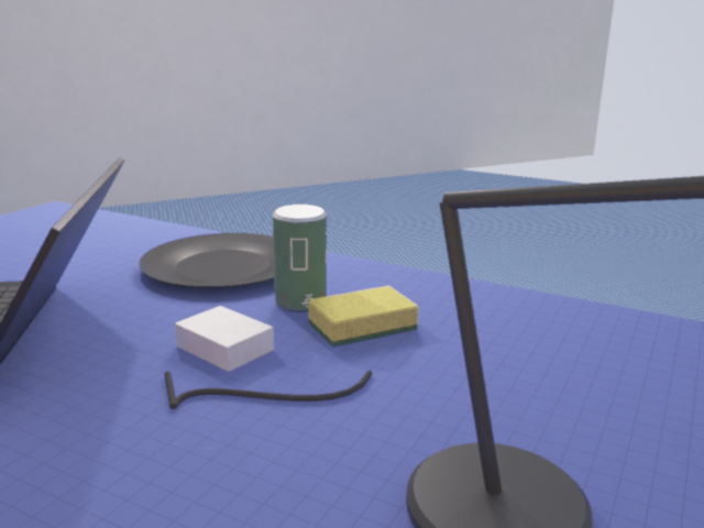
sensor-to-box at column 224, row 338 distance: 70.0 centimeters
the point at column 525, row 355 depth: 73.1 centimeters
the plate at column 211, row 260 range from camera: 100.1 centimeters
